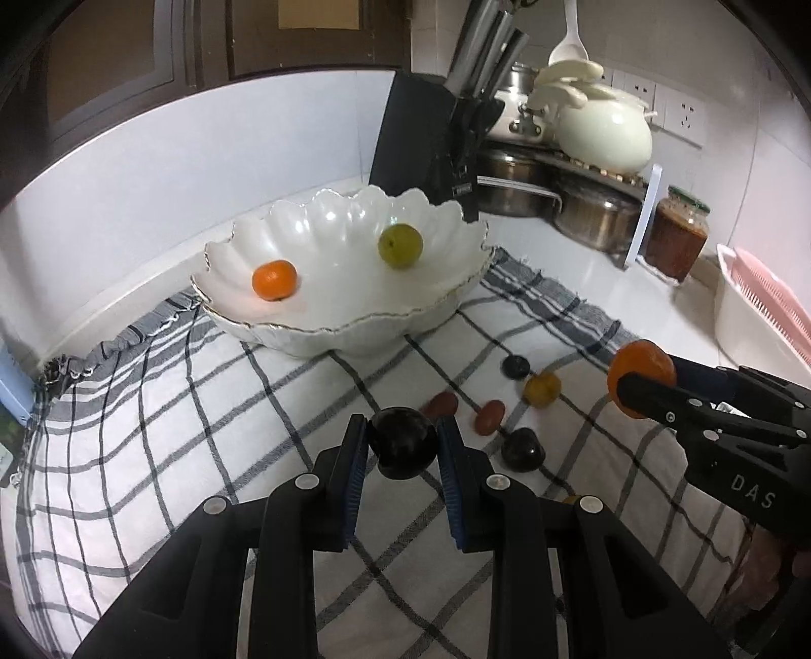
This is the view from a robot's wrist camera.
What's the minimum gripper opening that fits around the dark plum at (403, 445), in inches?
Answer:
Approx. 1 in.
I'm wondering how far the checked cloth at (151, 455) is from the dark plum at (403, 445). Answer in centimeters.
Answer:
Approx. 22 cm.
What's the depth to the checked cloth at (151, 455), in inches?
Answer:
Approx. 7 in.
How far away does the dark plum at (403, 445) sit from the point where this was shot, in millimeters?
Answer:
Approx. 110 mm.
